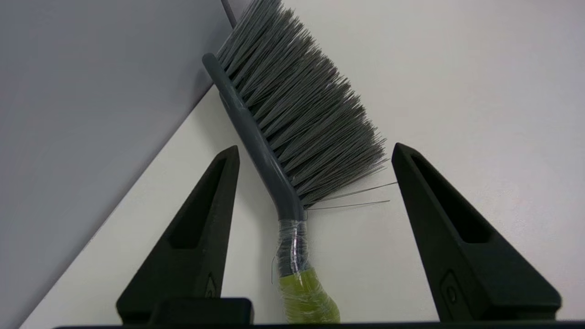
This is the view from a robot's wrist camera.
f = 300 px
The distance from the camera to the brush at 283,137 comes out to 7.3 inches.
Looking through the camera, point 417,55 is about 9.0 inches away.
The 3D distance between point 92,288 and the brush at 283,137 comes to 6.7 inches.
